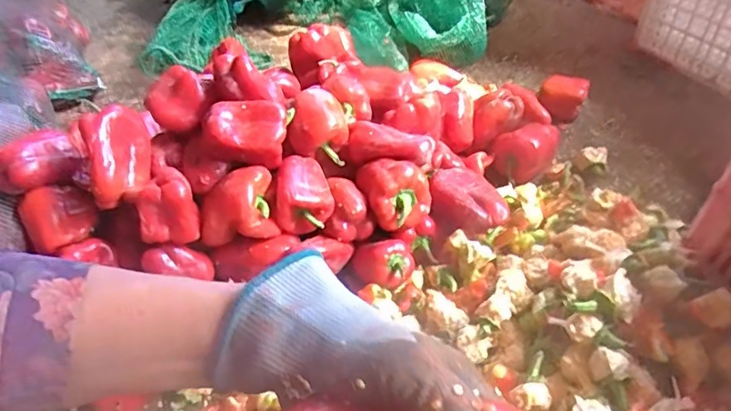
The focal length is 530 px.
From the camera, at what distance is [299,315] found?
9.38 inches

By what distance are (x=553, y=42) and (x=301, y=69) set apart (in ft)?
1.486

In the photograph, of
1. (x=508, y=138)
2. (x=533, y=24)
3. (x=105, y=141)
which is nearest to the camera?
(x=105, y=141)

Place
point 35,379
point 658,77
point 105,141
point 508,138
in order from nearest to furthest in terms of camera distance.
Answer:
point 35,379
point 105,141
point 508,138
point 658,77

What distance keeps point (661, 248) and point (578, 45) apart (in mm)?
504

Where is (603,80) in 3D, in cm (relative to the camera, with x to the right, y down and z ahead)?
(39.5, -20.8, 88.0)

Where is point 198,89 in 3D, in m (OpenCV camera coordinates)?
(-0.194, -0.135, 0.615)

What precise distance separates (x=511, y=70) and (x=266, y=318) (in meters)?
0.792

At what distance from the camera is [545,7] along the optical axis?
96.7 centimetres

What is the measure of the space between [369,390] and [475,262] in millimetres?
429

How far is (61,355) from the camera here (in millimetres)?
230

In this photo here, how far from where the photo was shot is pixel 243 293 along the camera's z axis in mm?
243

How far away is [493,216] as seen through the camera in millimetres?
649

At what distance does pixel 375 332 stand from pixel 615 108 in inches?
30.26

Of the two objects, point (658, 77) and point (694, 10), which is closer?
point (694, 10)

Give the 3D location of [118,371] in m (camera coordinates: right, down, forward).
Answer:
(-0.114, 0.077, 0.245)

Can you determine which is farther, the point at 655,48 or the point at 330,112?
the point at 655,48

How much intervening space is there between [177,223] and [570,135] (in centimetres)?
59.3

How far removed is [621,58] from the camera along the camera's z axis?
0.886 m

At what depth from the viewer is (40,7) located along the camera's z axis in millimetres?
683

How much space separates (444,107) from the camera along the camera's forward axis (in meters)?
0.726

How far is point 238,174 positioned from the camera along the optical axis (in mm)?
618

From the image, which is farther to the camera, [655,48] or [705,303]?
[655,48]
